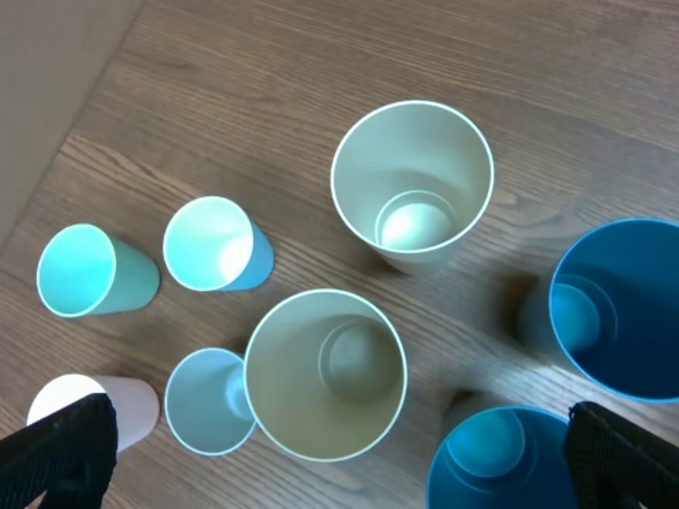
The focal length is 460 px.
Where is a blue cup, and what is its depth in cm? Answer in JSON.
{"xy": [96, 276], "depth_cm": 44.4}
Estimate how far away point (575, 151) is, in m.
0.41
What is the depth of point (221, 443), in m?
0.35
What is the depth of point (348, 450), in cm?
24.6
